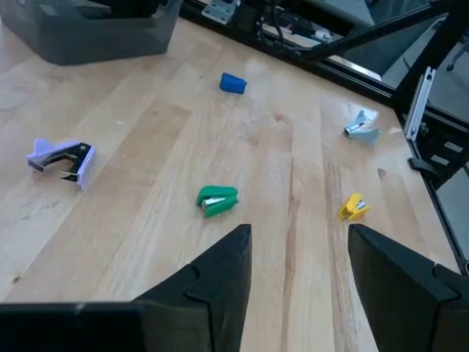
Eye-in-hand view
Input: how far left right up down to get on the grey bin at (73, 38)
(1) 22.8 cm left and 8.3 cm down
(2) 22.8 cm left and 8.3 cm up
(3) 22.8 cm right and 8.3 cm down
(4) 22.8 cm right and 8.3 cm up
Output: 2
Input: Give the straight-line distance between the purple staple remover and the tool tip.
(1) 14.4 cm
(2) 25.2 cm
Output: 2
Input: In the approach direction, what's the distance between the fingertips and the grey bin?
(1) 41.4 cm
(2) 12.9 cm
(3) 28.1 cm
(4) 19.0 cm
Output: 3
